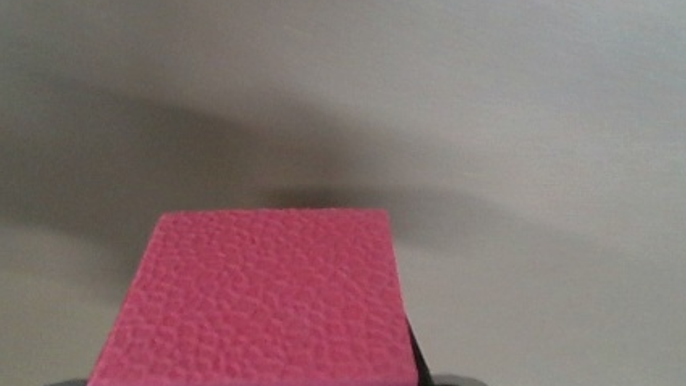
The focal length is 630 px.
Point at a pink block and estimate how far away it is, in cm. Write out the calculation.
Location: (255, 369)
Edge pixels: (102, 352), (412, 352)
Span in the image = 412 - 102 = 310 px
Physical span ≈ 5.8 cm
Depth = focal length · physical span / span in the image = 630 · 5.8 / 310 = 11.8 cm
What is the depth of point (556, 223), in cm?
20.5
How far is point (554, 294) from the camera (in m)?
0.216
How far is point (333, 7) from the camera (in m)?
0.176
